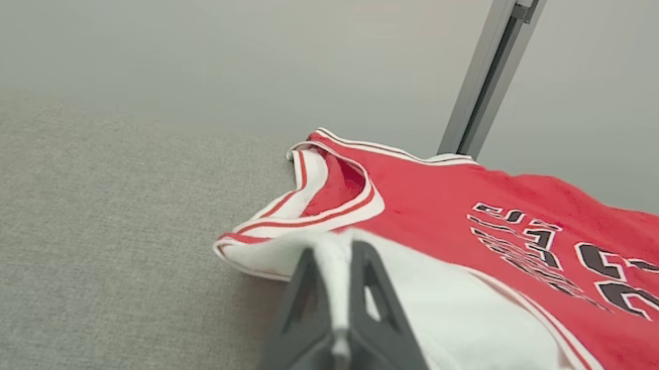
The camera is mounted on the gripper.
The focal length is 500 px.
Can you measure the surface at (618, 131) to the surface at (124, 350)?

755 millimetres.

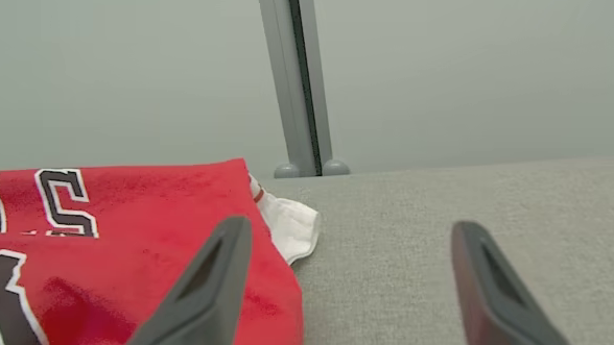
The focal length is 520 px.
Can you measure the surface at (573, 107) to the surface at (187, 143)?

525 millimetres.

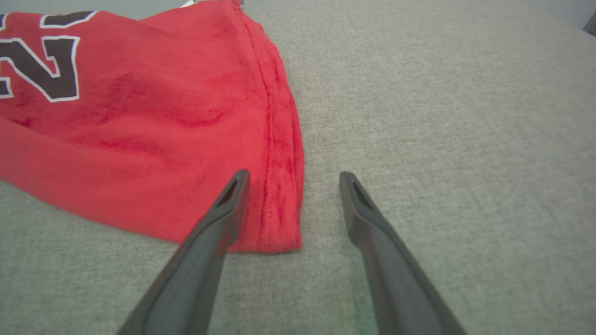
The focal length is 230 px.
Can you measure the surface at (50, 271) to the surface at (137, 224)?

44 millimetres.

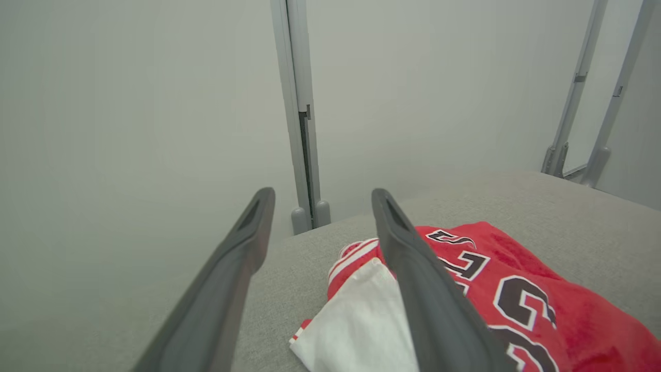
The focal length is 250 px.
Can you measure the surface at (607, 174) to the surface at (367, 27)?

1419 millimetres.

